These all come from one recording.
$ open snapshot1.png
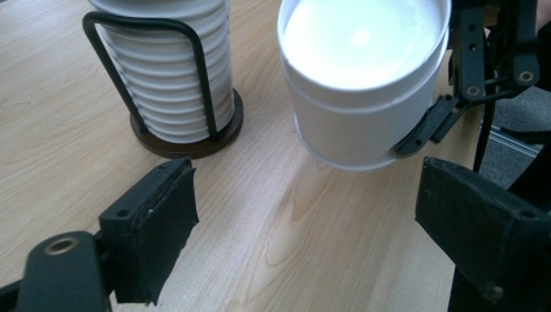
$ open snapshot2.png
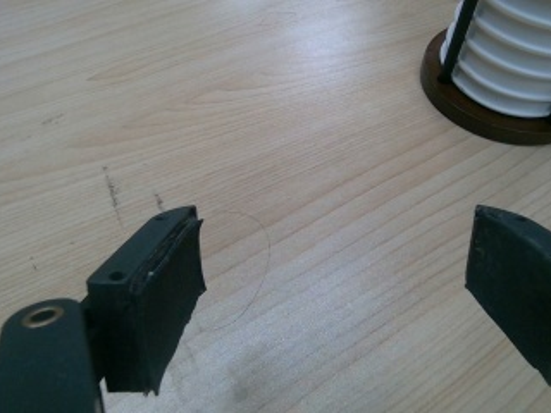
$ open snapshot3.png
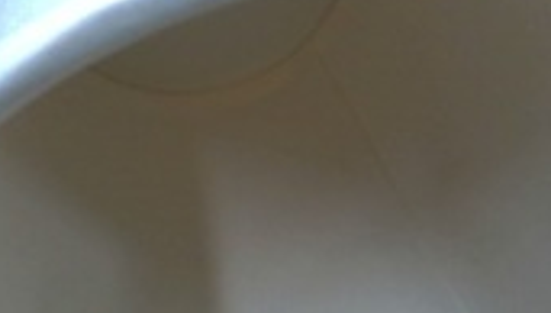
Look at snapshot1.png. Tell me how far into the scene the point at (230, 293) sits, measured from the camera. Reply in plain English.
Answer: Its depth is about 19.7cm.
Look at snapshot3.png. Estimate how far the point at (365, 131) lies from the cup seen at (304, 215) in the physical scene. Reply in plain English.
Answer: It's about 1.5cm.
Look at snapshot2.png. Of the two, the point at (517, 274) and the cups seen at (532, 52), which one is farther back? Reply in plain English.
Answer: The more distant is the cups seen at (532, 52).
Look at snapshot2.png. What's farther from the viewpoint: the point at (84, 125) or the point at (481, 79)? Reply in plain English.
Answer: The point at (84, 125) sits farther back.
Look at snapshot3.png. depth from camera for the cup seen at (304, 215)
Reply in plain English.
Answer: The depth is 10.2cm.
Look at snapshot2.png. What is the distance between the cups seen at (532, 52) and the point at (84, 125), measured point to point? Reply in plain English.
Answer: ~24.5cm
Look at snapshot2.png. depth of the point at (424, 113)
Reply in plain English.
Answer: It's roughly 22.2cm from the lens.
